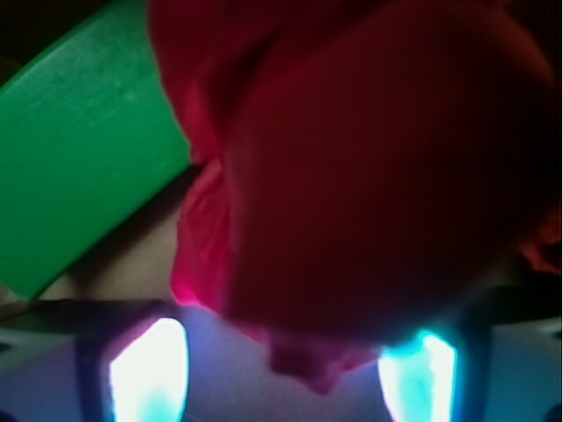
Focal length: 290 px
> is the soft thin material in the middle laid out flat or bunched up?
It's bunched up, with visible folds.
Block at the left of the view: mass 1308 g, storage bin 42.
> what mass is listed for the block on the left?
1308 g
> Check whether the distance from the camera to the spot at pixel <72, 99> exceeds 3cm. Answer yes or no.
Yes.
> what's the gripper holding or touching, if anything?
Maybe the red, cloth-like material; contact unclear
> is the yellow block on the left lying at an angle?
It's lying at an angle, but the block is green, not yellow.
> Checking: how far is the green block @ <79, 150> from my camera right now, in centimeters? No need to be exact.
7cm.
